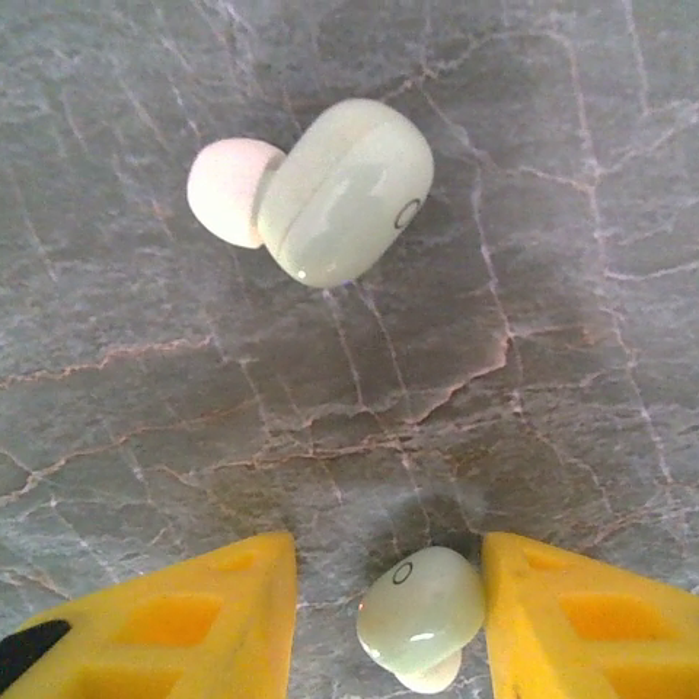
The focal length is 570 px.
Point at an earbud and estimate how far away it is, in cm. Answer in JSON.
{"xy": [328, 204], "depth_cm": 5.9}
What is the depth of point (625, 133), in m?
0.07
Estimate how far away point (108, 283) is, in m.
0.08
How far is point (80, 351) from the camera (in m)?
0.08
